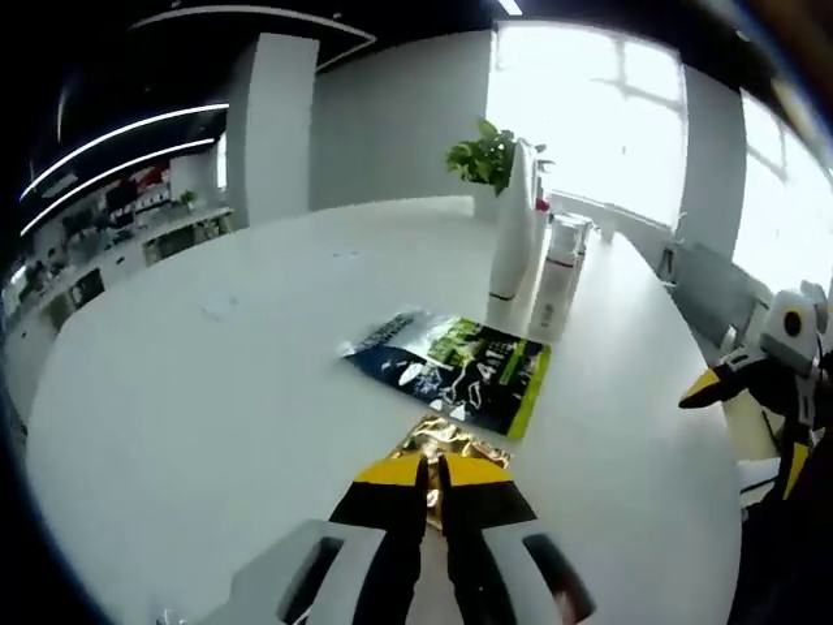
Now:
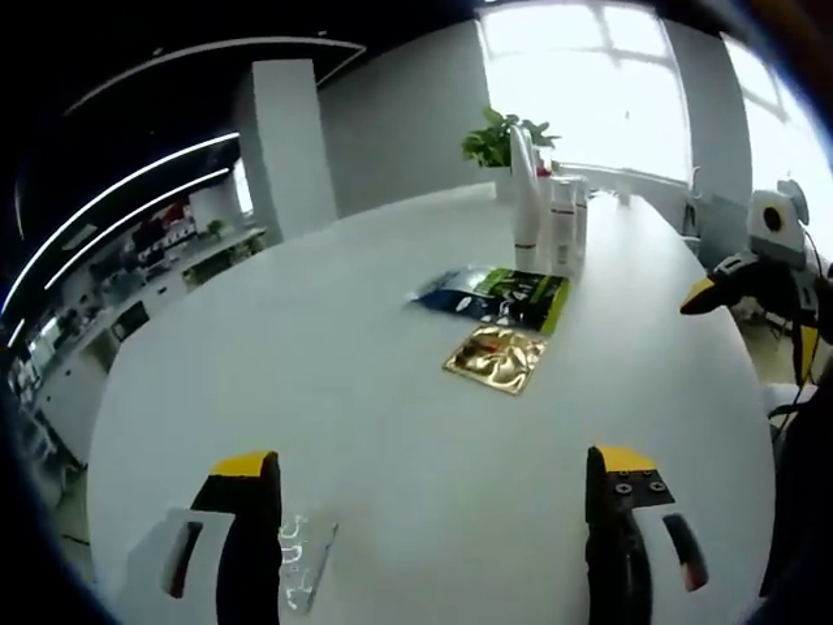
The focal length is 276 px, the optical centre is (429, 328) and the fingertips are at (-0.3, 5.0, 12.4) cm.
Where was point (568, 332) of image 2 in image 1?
[540, 437]
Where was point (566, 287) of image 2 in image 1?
[545, 361]
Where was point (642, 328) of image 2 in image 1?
[629, 433]
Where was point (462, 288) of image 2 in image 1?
[413, 347]
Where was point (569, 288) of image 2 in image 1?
[548, 363]
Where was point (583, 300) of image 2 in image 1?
[563, 383]
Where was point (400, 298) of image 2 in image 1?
[331, 351]
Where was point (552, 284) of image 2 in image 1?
[528, 356]
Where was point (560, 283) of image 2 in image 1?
[538, 354]
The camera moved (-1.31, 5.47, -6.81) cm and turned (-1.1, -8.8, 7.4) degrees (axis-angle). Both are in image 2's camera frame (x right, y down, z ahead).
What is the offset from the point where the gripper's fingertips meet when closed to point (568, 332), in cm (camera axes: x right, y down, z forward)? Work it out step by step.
In image 1: (540, 437)
Lens distortion: too large to triangulate
Estimated depth ≈ 21.8 cm
Right of the camera ≈ 12.0 cm
Down from the camera ≈ 0.4 cm
Offset = (right, down, depth) − fingertips = (12.0, 0.4, 21.8) − (-0.3, 5.0, 12.4) = (12.3, -4.6, 9.4) cm
Would closing now pinch that exact spot? no
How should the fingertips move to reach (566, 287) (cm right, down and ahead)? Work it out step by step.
In image 1: (545, 361)
Lens distortion: too large to triangulate
Estimated depth ≈ 27.2 cm
Right of the camera ≈ 14.9 cm
Down from the camera ≈ -4.5 cm
Offset = (right, down, depth) − fingertips = (14.9, -4.5, 27.2) − (-0.3, 5.0, 12.4) = (15.2, -9.5, 14.8) cm
Would closing now pinch that exact spot? no
